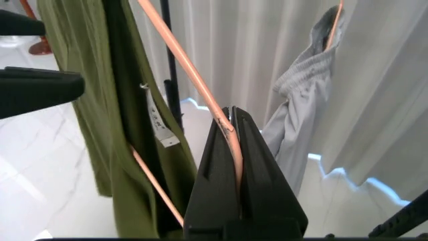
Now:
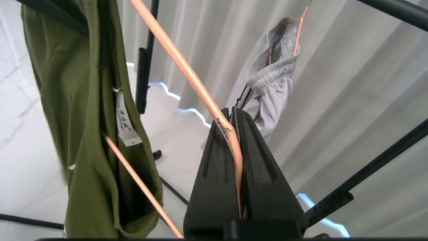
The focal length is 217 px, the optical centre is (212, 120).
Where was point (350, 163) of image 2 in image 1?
[425, 135]
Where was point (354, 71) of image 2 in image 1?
[405, 31]
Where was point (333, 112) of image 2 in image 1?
[388, 84]
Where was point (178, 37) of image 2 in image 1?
[195, 50]
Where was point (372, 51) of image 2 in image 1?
[425, 1]
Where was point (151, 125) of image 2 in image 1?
[192, 144]
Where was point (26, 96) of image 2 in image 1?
[76, 147]
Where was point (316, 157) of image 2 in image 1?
[379, 137]
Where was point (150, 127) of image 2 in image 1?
[191, 146]
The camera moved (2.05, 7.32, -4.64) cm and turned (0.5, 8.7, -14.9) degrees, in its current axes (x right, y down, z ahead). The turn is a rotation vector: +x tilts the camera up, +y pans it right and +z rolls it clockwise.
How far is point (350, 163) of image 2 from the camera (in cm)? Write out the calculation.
In image 1: (425, 135)
Lens distortion: too large to triangulate
Depth by eye ~ 109.6 cm
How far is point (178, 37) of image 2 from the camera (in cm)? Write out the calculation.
In image 1: (195, 50)
Lens distortion: small
With the camera's turn undone = (195, 50) rotated by (-0.5, -8.7, 14.9) degrees = (181, 45)
Shift in y = 45 - 37 = 8 px, too small to triangulate
Depth by eye ~ 149.7 cm
